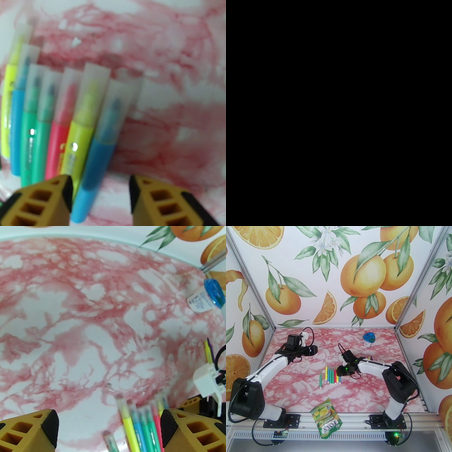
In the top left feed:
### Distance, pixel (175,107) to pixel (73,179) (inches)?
3.3 inches

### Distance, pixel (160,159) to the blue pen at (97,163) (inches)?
1.6 inches

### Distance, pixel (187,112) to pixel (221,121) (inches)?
1.0 inches

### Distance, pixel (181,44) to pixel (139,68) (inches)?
1.2 inches

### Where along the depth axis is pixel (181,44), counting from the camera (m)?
0.076 metres

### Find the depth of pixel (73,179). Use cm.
10.0 centimetres

